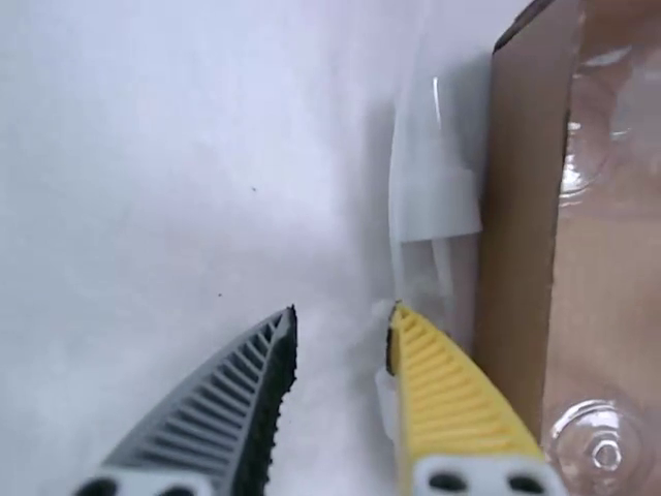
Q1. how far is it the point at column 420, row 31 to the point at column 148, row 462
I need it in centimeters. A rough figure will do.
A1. Approx. 13 cm.

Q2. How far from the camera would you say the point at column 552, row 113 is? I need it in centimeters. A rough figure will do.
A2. Approx. 10 cm.

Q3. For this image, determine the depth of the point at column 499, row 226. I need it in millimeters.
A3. Approx. 124 mm.

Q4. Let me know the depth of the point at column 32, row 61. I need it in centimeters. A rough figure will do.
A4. Approx. 13 cm.

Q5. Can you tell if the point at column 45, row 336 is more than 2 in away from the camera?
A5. Yep.

